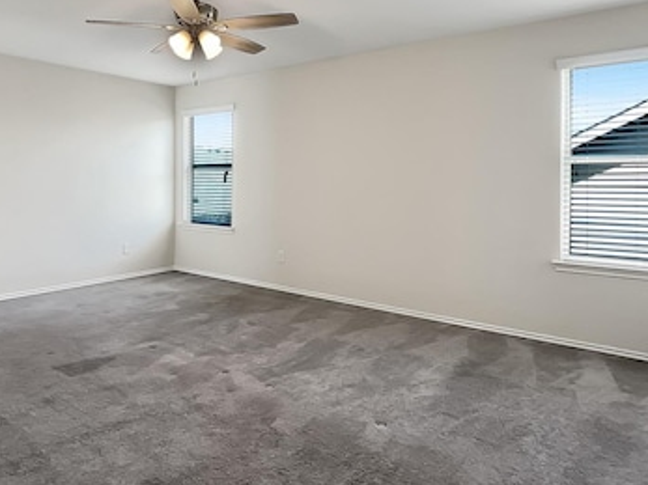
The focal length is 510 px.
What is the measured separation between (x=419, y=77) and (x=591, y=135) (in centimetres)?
144

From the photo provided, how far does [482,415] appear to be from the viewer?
2.97 meters

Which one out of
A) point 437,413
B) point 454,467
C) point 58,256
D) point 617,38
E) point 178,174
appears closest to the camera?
point 454,467

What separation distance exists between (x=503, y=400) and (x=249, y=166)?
374cm

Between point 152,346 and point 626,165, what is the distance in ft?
12.1

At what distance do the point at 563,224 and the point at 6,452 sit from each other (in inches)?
154

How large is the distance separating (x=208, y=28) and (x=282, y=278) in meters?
3.20

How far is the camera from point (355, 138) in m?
5.06

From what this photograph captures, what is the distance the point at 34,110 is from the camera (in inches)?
194

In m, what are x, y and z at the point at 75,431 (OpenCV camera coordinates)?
(-1.24, 0.92, 2.53)

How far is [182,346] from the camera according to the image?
12.5 ft

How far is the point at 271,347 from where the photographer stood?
12.7 ft

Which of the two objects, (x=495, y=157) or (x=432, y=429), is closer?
(x=432, y=429)

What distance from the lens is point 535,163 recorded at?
13.8ft

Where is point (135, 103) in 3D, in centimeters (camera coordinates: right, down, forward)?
(-236, -174, 596)

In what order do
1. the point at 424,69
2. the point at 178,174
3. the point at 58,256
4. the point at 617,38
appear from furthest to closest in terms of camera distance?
the point at 178,174 > the point at 58,256 > the point at 424,69 > the point at 617,38

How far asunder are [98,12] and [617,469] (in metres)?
4.06

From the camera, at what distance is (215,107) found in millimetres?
6035

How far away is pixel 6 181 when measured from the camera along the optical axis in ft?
15.7

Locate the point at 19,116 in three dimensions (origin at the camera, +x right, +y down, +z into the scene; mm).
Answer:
(-3146, -1297, 4797)

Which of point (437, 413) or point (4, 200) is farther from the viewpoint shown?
point (4, 200)

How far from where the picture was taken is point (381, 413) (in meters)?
2.92
